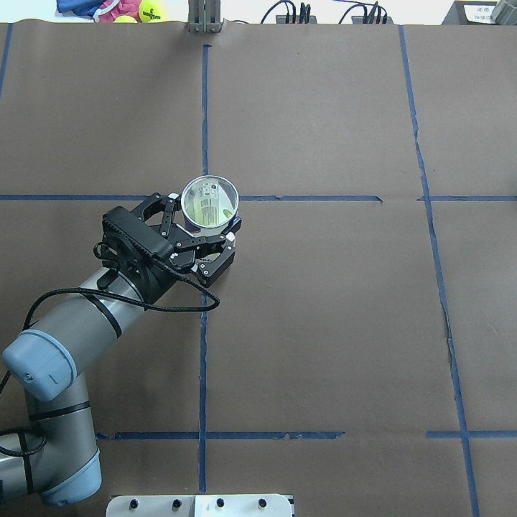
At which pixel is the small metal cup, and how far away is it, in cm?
(503, 14), 108.0 cm
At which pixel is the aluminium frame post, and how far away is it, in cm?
(204, 17), 99.3 cm
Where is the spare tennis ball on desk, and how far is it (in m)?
(148, 11), 1.120 m
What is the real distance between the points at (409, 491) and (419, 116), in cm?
66.3
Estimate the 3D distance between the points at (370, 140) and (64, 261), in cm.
60.0
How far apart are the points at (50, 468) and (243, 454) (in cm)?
28.4
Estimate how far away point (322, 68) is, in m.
1.002
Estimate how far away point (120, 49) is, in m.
1.016
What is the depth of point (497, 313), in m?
0.825
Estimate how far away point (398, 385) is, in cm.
78.7
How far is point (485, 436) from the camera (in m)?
0.760
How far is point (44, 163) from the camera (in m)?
0.922
